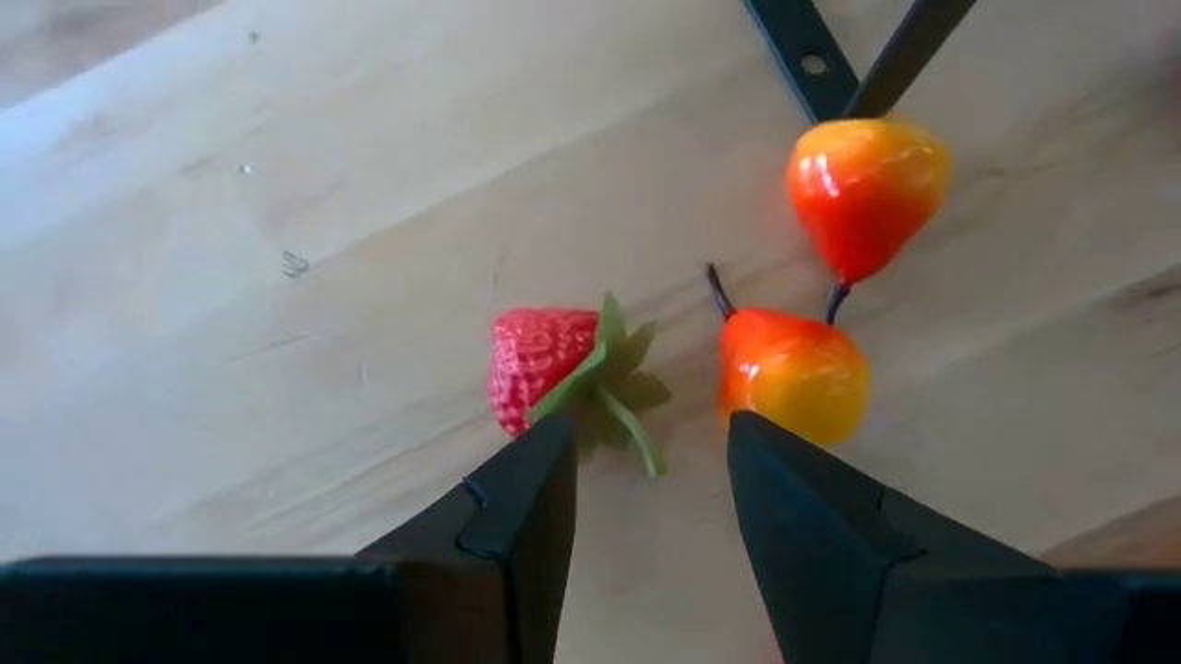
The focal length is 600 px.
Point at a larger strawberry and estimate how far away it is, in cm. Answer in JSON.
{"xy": [567, 356], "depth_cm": 12.7}
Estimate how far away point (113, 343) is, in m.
0.16
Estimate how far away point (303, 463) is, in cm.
14.9
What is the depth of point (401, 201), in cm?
15.8
